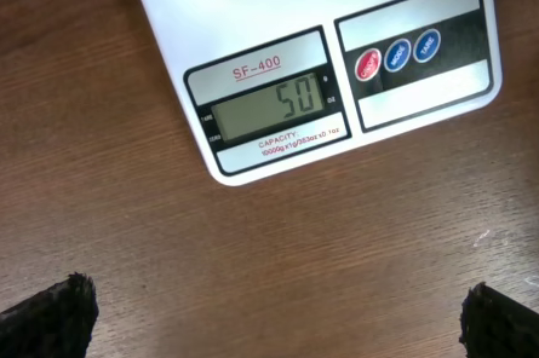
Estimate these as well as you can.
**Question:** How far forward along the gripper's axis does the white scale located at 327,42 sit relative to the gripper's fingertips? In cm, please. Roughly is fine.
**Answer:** 12

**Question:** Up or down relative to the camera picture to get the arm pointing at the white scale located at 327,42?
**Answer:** up

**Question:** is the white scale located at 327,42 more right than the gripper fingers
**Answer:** yep

